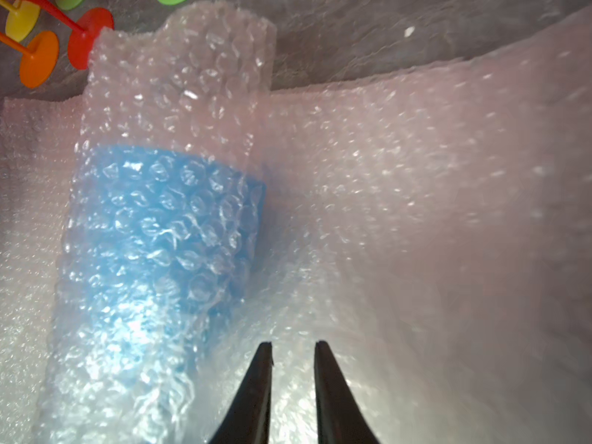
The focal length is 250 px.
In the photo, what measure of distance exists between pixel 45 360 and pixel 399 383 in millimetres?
263

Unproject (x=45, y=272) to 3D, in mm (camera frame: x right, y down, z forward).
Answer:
(-218, 41, 211)

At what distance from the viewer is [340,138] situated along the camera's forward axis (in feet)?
0.469

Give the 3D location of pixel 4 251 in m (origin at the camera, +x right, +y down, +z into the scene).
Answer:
(-0.271, 0.026, 0.223)

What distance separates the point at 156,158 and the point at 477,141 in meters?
0.146

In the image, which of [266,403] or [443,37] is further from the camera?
[443,37]

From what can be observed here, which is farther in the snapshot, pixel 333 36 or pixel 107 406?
pixel 333 36

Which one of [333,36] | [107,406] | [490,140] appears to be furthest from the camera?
[333,36]

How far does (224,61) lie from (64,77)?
334 mm

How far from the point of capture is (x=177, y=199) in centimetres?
9.9

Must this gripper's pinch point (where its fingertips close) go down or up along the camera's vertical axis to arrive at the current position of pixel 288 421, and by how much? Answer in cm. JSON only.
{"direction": "down", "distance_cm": 5.7}

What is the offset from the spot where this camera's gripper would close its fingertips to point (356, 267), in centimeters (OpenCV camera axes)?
(3.5, -2.6, 4.2)

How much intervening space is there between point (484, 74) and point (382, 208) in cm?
7.9

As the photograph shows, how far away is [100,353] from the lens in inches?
3.80

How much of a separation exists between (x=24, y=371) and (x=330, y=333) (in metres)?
0.254

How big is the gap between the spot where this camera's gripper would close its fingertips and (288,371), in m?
0.059

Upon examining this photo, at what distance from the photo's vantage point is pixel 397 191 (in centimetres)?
13.0

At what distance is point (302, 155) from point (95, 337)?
12.7 centimetres

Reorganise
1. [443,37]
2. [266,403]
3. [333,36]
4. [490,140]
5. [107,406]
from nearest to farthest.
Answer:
1. [266,403]
2. [107,406]
3. [490,140]
4. [443,37]
5. [333,36]

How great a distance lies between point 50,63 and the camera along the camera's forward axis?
303 mm

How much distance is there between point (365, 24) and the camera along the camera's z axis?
191 millimetres

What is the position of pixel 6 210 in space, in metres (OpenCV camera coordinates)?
(-0.278, -0.010, 0.230)

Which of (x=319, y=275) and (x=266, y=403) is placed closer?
(x=266, y=403)

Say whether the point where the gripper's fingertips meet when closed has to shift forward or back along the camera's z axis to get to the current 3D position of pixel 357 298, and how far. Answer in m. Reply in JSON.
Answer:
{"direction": "forward", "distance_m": 0.042}

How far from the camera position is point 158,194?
0.098 meters

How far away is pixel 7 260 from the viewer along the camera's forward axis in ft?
0.727

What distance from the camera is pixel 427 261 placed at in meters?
0.126
